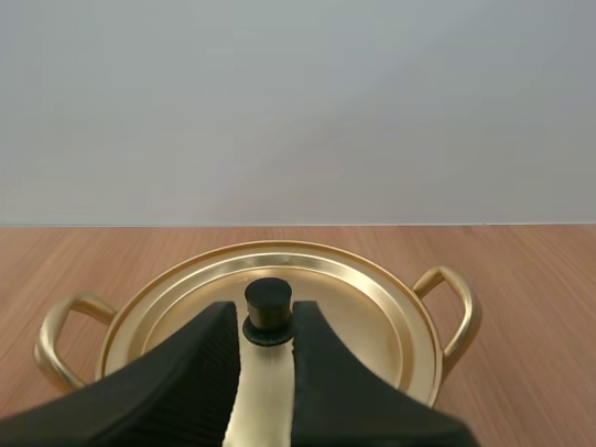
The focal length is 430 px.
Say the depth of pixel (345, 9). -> around 34.3 cm
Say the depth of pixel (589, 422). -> around 25.3 cm
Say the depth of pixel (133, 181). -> around 42.1 cm
